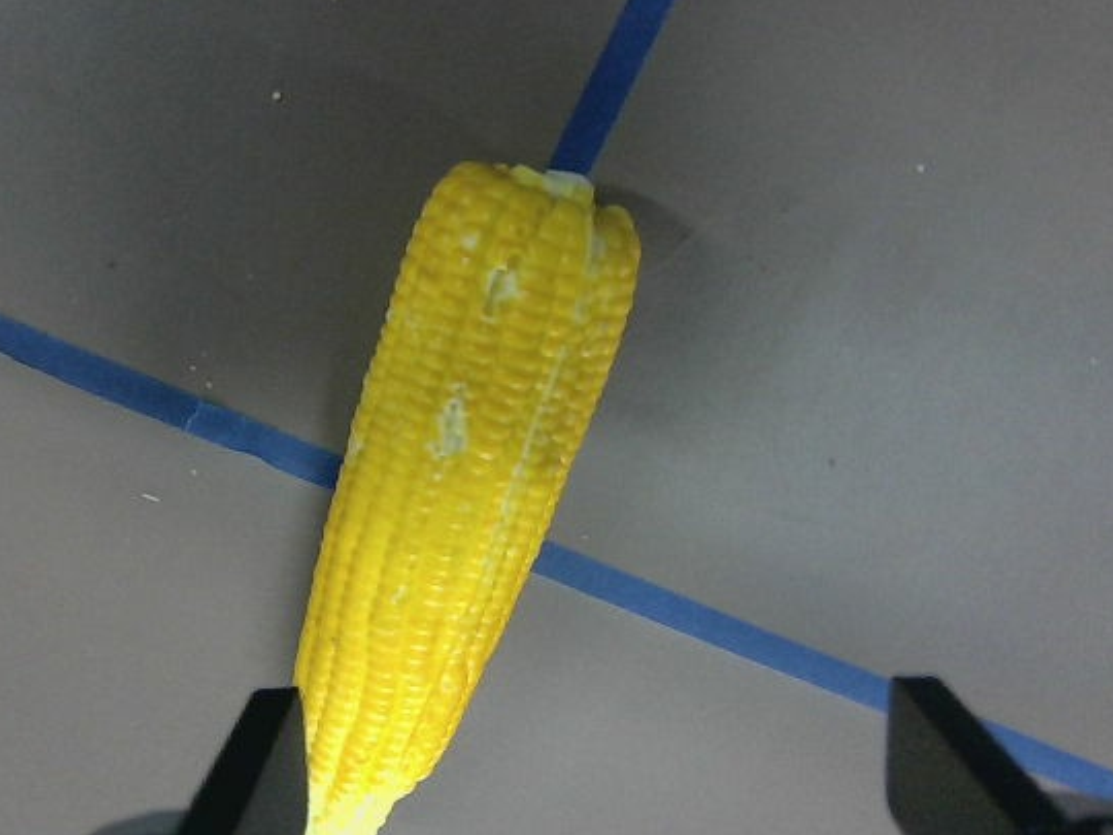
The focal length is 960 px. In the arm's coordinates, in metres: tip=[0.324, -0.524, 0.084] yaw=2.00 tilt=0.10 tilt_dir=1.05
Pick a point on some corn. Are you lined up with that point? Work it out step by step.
Corn: at (512, 299)
Where the gripper would land: (543, 512)
Error right in the picture ≈ -0.009 m
Error up in the picture ≈ 0.062 m
Picture right, in the arm's axes = (cos(yaw), sin(yaw)) = (cos(2.00), sin(2.00)) = (-0.416, 0.909)
Picture up, in the arm's axes = (-sin(yaw), cos(yaw)) = (-0.909, -0.416)
Move = error right * picture right + error up * picture up = -0.009 * (-0.416, 0.909) + 0.062 * (-0.909, -0.416) = (-0.053, -0.034) m
New position = tip + move = (0.324, -0.524) + (-0.053, -0.034) = (0.271, -0.558) m
Distance to move = sqrt((-0.053)^2 + (-0.034)^2) = 0.063 m
Lined up (within 0.02 m)? 0.063 >= 0.02, so no
